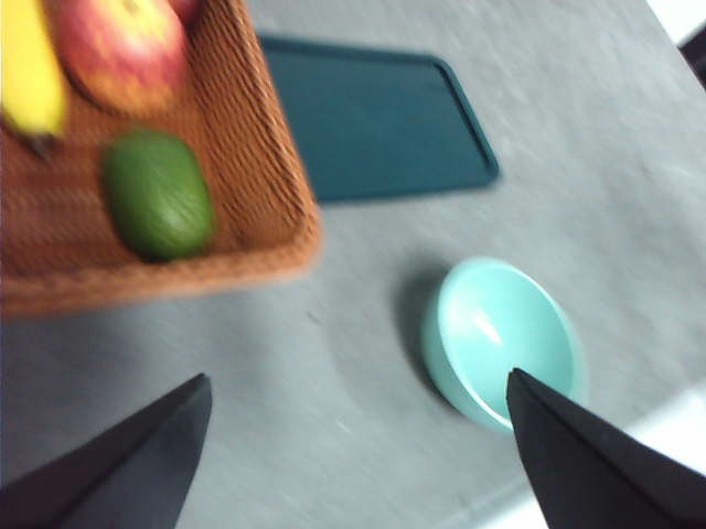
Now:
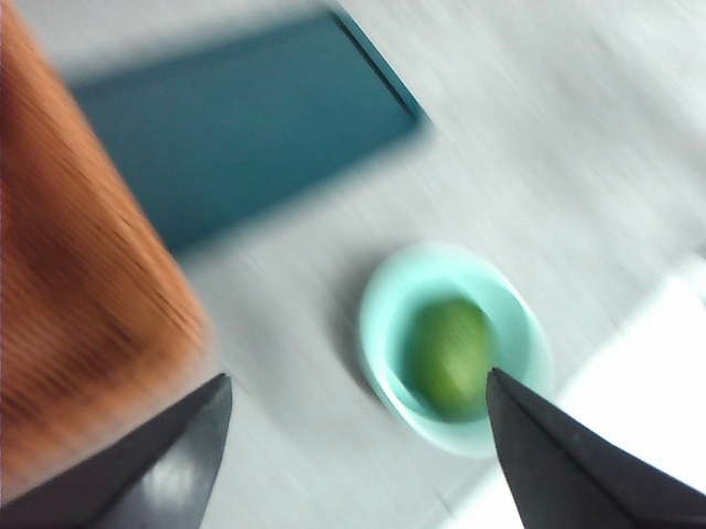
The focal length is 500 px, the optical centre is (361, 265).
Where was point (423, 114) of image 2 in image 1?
[500, 176]
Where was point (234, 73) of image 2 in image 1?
[361, 90]
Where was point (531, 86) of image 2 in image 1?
[588, 190]
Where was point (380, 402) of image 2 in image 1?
[424, 390]
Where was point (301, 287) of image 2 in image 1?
[378, 267]
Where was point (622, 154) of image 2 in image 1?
[656, 270]
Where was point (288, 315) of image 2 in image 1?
[362, 285]
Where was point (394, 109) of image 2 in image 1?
[478, 164]
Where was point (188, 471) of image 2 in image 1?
on the gripper
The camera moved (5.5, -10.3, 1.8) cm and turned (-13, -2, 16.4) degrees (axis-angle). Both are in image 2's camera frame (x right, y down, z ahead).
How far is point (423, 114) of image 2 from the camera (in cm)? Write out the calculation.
Same point in image 1: (500, 176)
Lens distortion: small
Without the rotation = (500, 176) rotated by (13, 2, -16.4) degrees = (480, 9)
Disparity in y = 9 - 114 = -105 px
Pixels from centre = 9 - 265 = -256 px
Depth = (focal length · move down - pixels from centre · move ahead) / disparity = (500 · (-10.3) - (-256) · 1.8) / (-105) = (-5150 - (-460.8)) / (-105) = -4689.2 / (-105) = 44.7 cm
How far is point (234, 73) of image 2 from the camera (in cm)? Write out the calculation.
Same point in image 1: (361, 90)
Lens distortion: small
Without the rotation = (361, 90) rotated by (13, 2, -16.4) degrees = (307, -43)
Disparity in y = -43 - 73 = -116 px
Pixels from centre = -43 - 265 = -308 px
Depth = (focal length · move down - pixels from centre · move ahead) / disparity = (500 · (-10.3) - (-308) · 1.8) / (-116) = (-5150 - (-554.4)) / (-116) = -4595.6 / (-116) = 39.6 cm
